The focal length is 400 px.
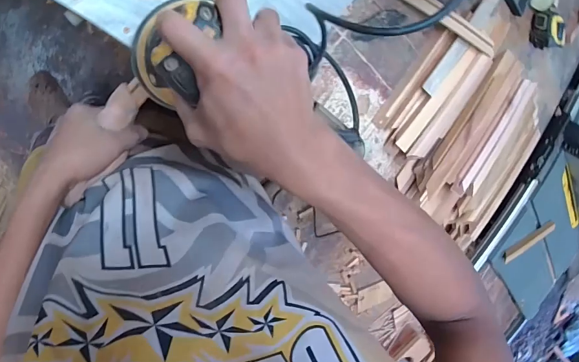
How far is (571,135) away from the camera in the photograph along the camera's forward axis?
2.670 feet

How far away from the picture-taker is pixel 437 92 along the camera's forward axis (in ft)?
1.765

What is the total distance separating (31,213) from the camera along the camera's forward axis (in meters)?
0.295

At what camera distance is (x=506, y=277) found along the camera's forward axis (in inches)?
35.24

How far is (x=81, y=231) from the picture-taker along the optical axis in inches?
11.17

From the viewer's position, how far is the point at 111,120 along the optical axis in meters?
0.369

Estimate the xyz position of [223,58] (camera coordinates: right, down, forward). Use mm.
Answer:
(-41, -80, 250)

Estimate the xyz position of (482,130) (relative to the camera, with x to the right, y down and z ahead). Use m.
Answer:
(0.290, -0.079, 0.545)

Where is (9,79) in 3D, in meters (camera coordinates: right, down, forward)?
(-0.825, -0.331, 0.960)

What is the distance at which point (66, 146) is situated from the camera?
333 millimetres

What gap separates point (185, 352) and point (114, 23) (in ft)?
1.069

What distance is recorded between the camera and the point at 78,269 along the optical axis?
0.255 meters

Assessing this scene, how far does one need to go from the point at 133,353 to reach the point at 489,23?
0.632 meters

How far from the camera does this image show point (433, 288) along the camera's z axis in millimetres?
300
